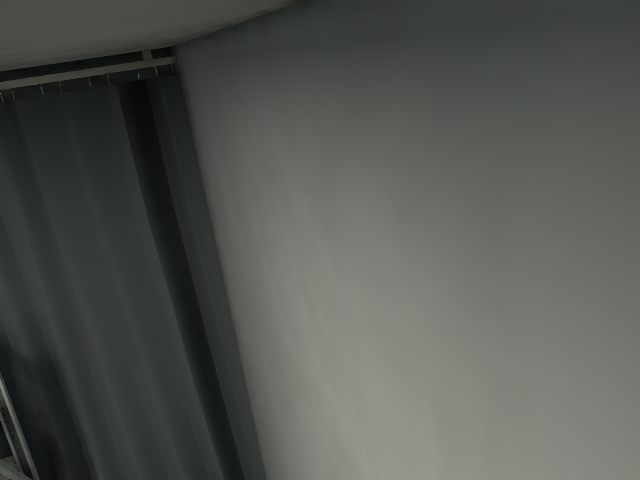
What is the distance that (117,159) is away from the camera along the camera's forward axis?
2.129 meters

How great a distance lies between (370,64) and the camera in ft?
2.045

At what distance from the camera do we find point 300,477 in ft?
5.740

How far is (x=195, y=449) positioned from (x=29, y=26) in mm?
2316

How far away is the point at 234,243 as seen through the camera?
6.148 feet

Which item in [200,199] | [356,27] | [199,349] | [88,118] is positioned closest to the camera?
[356,27]

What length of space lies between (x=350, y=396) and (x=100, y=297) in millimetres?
1505

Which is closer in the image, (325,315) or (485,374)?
(485,374)

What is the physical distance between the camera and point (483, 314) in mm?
527

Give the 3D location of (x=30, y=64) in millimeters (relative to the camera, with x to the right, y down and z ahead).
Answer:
(-871, -528, 1774)

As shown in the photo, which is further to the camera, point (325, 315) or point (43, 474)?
point (43, 474)

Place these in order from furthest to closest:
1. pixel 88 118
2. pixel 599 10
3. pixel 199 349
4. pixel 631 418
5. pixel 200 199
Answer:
1. pixel 199 349
2. pixel 200 199
3. pixel 88 118
4. pixel 631 418
5. pixel 599 10

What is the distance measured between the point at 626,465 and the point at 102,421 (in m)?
2.336

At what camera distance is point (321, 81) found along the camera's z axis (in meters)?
0.775

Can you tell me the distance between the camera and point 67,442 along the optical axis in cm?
234.4

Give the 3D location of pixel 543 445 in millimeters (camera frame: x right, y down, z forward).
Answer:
(185, 170, 487)

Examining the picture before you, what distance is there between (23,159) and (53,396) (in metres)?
0.919

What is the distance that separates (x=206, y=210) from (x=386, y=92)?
5.745 ft

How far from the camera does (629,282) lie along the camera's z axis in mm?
356

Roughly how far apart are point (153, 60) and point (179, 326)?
39.94 inches

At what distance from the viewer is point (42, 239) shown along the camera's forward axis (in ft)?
6.950

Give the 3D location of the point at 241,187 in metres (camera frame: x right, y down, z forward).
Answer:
(-0.202, -0.135, 1.517)

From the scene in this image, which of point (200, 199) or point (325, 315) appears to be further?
point (200, 199)
